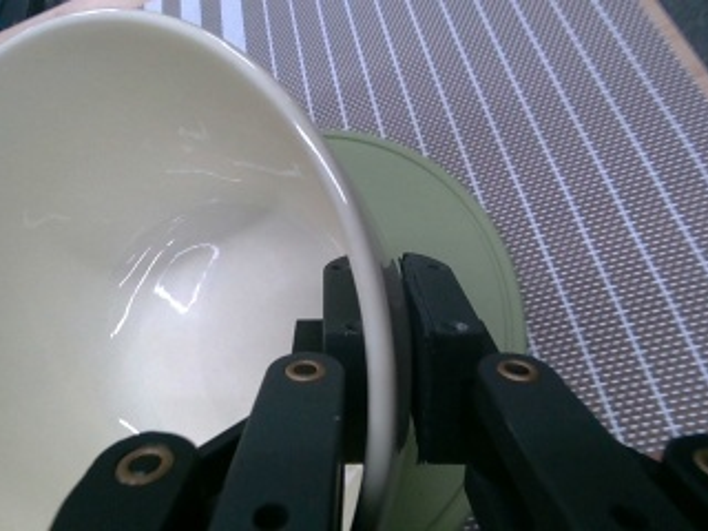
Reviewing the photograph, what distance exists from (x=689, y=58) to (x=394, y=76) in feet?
0.329

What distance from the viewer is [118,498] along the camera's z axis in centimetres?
5.1

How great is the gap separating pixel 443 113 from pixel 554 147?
4.1 cm

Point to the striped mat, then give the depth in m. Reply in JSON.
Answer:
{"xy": [596, 155], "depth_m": 0.156}

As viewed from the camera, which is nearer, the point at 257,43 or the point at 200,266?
the point at 200,266

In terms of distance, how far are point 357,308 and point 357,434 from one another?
21mm

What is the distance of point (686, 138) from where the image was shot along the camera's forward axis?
15.1cm

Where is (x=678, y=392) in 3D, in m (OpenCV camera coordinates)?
(0.084, 0.033, 0.125)

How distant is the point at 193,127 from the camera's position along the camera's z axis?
141 mm

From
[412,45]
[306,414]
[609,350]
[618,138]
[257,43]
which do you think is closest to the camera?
[306,414]

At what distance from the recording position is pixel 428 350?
7.5cm

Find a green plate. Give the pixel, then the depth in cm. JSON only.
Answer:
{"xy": [450, 222], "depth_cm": 15.6}

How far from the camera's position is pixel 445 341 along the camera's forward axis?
7.4 centimetres

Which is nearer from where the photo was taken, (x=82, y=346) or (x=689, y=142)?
(x=689, y=142)

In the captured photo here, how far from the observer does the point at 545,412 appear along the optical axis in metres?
0.061

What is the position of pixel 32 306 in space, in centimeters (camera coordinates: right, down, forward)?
(-11.4, 1.5, 16.7)

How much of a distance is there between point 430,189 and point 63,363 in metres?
0.143

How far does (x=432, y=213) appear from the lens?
15.8 cm

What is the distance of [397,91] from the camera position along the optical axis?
0.189 m

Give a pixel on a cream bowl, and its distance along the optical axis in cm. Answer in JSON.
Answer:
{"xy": [96, 255], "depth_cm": 17.3}
